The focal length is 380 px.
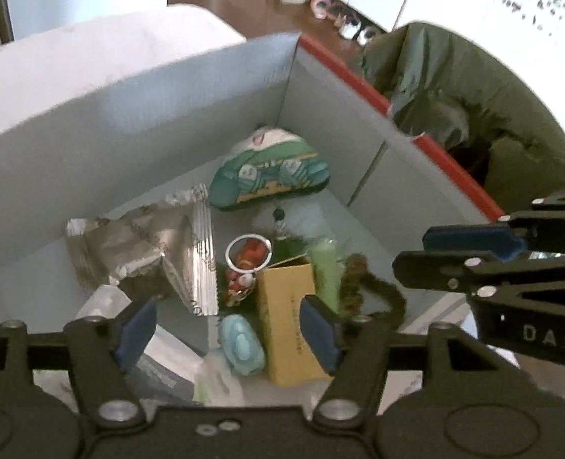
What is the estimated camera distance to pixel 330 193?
325 mm

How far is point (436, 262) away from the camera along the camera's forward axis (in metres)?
0.16

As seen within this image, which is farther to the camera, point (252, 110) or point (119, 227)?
point (252, 110)

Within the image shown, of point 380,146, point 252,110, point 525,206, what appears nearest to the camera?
point 380,146

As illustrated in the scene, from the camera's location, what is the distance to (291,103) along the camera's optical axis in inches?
12.05

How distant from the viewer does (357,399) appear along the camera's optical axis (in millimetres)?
67

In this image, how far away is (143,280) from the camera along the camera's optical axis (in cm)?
20.1

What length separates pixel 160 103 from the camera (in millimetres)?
219

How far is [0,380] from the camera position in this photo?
0.06 meters

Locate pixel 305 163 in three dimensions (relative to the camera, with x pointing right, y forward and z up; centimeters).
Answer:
(1.5, 23.7, 4.2)

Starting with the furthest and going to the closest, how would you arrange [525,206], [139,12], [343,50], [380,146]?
[343,50]
[525,206]
[139,12]
[380,146]

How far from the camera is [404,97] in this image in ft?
2.08

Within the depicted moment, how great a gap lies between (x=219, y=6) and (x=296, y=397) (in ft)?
7.31

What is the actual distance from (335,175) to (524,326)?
0.758 feet

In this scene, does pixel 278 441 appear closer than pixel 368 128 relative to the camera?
Yes

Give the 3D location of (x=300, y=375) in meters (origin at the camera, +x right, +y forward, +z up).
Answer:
(0.012, 0.206, -0.085)

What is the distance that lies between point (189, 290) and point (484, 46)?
176.6cm

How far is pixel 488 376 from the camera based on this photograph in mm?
69

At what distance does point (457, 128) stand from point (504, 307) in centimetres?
56.7

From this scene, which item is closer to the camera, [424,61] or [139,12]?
[139,12]

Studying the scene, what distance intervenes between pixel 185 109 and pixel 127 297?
12.9 cm

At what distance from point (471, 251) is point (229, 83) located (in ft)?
0.63

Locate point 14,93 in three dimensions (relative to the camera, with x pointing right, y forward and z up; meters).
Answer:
(-0.277, 0.299, 0.144)
